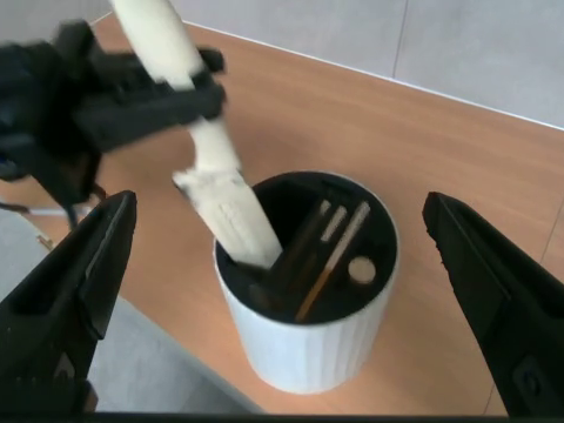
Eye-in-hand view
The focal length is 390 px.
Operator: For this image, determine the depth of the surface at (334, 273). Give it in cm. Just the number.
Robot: 30
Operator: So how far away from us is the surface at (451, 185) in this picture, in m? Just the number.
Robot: 0.60
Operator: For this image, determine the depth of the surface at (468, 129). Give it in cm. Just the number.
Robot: 66
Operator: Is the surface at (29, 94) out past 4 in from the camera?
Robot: yes
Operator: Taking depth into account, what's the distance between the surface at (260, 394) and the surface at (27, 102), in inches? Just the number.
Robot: 15
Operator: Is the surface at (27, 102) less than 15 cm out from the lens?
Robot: no
